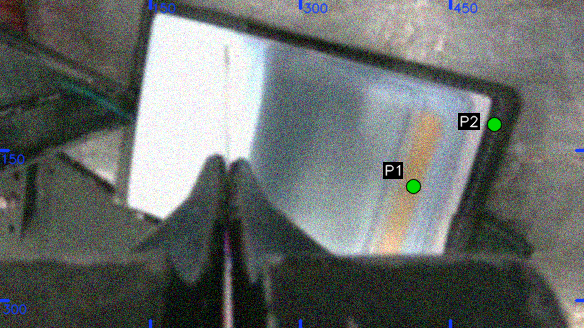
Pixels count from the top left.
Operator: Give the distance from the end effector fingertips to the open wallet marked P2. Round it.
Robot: roughly 3 inches
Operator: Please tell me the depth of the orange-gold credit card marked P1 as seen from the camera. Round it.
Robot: roughly 7 inches
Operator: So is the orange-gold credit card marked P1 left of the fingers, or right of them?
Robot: right
